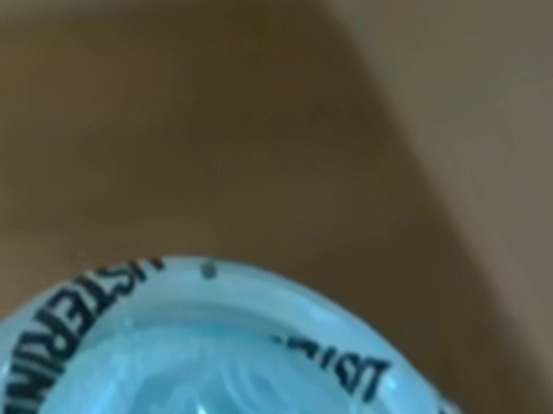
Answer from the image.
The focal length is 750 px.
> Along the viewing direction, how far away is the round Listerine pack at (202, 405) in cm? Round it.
8 cm
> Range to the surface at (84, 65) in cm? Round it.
48 cm
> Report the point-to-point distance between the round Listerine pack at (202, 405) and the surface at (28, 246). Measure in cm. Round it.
36 cm
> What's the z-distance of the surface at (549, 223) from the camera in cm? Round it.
57 cm
